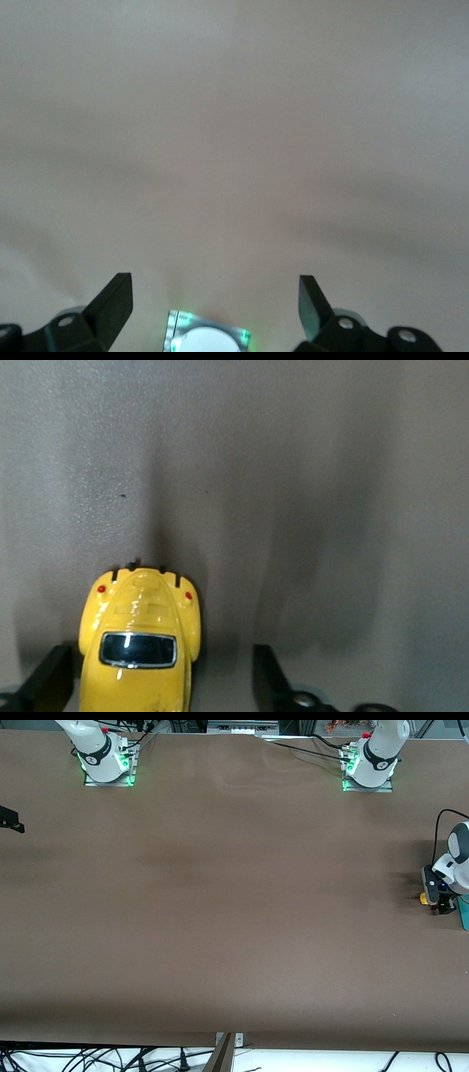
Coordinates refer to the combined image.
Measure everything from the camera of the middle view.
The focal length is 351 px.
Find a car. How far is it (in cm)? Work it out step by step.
Location: (138, 660)
Edge pixels: (80, 651), (198, 651)
Span in the image = 198 − 80 = 118 px
True span ≈ 4.3 cm
Depth = focal length × true span / span in the image = 351 × 4.3 / 118 = 12.8 cm
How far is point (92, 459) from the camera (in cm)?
12.8
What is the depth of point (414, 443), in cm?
13.1
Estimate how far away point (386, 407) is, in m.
0.13
